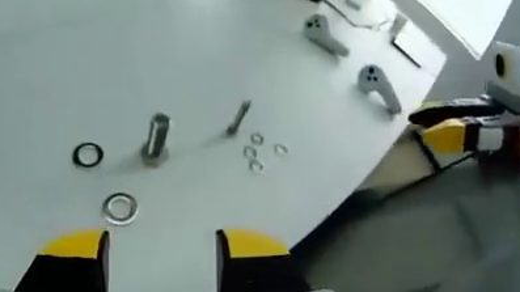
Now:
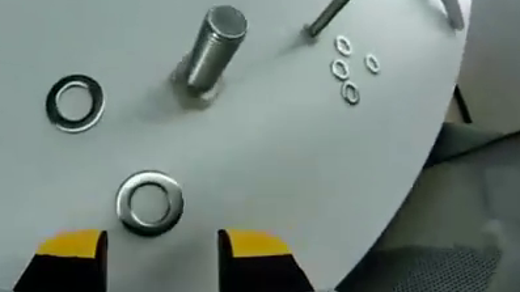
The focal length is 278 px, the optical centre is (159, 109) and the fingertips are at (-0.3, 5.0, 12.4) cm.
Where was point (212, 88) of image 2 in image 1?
[159, 156]
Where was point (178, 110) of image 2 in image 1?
[142, 166]
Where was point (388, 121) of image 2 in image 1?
[290, 185]
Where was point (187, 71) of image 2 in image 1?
[147, 145]
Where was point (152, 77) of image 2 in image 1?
[130, 148]
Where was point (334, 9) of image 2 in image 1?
[240, 116]
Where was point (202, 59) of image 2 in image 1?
[152, 139]
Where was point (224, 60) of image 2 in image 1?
[161, 141]
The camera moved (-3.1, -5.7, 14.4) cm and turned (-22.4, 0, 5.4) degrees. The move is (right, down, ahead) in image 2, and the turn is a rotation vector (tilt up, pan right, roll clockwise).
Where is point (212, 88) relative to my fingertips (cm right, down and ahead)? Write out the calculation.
Match in image 1: (159, 156)
Lens distortion: small
Corrected for the turn = (159, 156) rotated by (22.4, 0, -5.4) degrees = (158, 46)
Parallax in x = 158 - 212 = -54 px
Pixels from centre = 158 - 159 = -1 px
Depth = (focal length · move right - pixels from centre · move ahead) / parallax = (278 · (-3.1) - (-1) · 14.4) / (-54) = (-861.8 - (-14.4)) / (-54) = -847.4 / (-54) = 15.7 cm
Right of the camera = (x - centre x) · depth / focal length = (212 - 159) · 15.7 / 278 = 3.0 cm
Down from the camera = (y - centre y) · depth / focal length = (88 - 109) · 15.7 / 278 = -1.2 cm
Offset = (right, down, depth) - fingertips = (3.0, -1.2, 15.7) - (-0.3, 5.0, 12.4) = (3.3, -6.2, 3.3) cm
Between the fingers? no
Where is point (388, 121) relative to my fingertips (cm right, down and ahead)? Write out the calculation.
Match in image 1: (290, 185)
Lens distortion: too large to triangulate
Depth ≈ 18.3 cm
Right of the camera ≈ 20.1 cm
Down from the camera ≈ 1.1 cm
Offset = (right, down, depth) - fingertips = (20.1, 1.1, 18.3) - (-0.3, 5.0, 12.4) = (20.4, -3.9, 5.9) cm
Between the fingers? no
